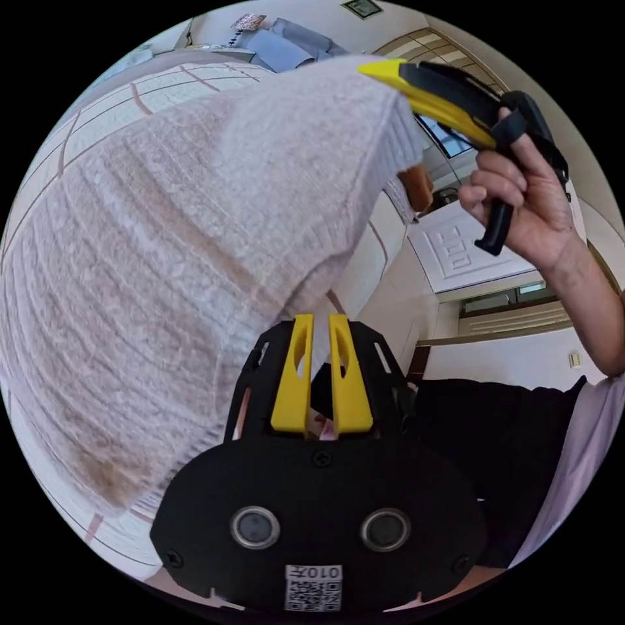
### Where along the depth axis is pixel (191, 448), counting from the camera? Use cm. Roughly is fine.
Somewhere near 12 cm.

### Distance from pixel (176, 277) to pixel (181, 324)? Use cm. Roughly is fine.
About 4 cm apart.

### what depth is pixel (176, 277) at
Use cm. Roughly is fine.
Looks like 14 cm.

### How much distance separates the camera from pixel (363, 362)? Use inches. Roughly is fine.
It's 3 in away.

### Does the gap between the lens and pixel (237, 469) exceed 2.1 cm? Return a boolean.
true

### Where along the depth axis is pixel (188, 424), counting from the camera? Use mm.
125 mm.

